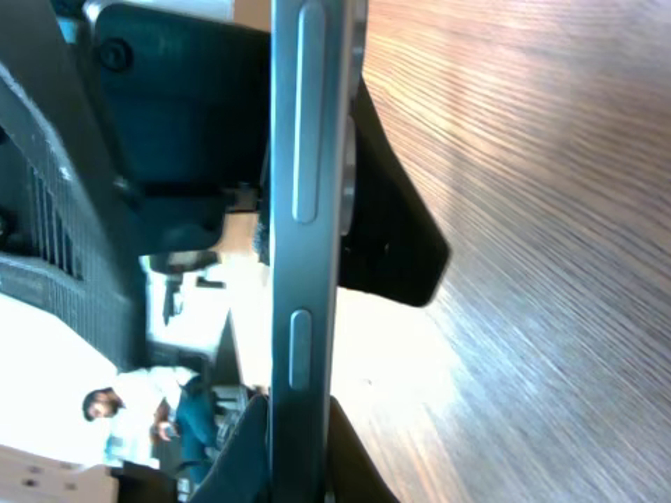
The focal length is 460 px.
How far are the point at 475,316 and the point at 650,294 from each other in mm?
77

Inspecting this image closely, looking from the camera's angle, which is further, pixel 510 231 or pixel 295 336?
pixel 510 231

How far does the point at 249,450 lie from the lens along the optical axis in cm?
6.7

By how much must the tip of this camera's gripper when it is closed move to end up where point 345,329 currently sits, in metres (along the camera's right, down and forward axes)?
(0.015, 0.023, 0.243)

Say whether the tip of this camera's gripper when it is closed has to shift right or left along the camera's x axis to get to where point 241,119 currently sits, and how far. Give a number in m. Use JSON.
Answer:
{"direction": "left", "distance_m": 0.020}

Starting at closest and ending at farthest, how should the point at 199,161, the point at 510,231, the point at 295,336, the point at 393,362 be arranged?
the point at 295,336
the point at 199,161
the point at 510,231
the point at 393,362

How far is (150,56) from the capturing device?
0.365ft

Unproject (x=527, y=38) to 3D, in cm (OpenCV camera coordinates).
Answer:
(8.3, -9.2, 20.2)

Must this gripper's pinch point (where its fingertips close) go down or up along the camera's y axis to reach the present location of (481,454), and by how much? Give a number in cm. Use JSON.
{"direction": "down", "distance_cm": 5.5}

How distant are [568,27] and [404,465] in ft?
0.74

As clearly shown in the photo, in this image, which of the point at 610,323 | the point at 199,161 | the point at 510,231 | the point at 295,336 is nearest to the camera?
the point at 295,336

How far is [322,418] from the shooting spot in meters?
0.07

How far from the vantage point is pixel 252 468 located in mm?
63

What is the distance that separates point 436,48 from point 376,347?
18.3cm

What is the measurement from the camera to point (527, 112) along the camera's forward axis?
198 millimetres

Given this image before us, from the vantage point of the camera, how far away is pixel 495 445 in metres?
0.20

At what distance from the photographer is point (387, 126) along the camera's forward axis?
1.007ft

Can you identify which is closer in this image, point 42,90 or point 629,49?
point 42,90

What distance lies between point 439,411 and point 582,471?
0.258ft

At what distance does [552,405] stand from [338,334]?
190 mm

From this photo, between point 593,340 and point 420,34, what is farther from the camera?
point 420,34

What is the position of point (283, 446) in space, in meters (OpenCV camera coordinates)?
(-0.008, 0.029, 0.066)

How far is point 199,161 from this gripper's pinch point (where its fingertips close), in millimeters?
80

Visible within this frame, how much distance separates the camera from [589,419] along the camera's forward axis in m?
0.16

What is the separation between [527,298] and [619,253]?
41mm

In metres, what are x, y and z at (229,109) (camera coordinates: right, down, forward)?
(-0.031, -0.042, 0.131)

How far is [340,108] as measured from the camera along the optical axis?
0.06 meters
